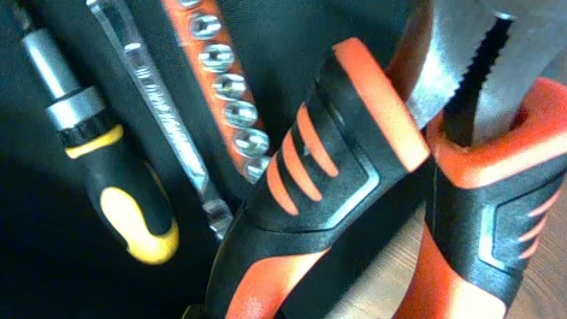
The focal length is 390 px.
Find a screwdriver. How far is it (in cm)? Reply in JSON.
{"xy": [129, 199], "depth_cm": 16.8}
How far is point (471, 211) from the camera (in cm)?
6.4
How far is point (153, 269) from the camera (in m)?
0.218
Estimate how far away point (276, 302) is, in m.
0.073
